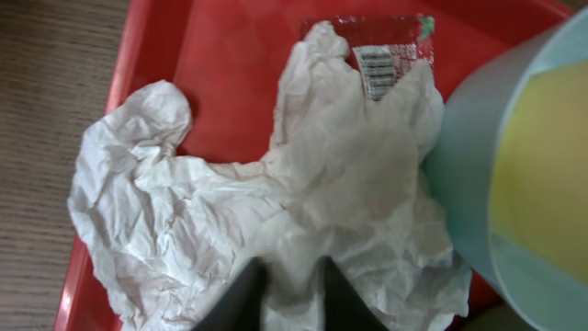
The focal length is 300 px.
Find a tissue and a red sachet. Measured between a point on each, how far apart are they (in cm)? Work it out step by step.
Tissue: at (230, 211), depth ≈ 10.4 cm
Red sachet: at (381, 41), depth ≈ 11.4 cm
Gap across the image ≈ 8.5 cm
Depth gap = 11.4 - 10.4 = 1.0 cm
Straight-line distance = sqrt(gap across the image^2 + depth gap^2) = sqrt(8.5^2 + 1.0^2) = 8.6 cm
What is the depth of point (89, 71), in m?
0.106
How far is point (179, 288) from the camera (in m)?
0.107
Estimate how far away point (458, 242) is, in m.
0.103
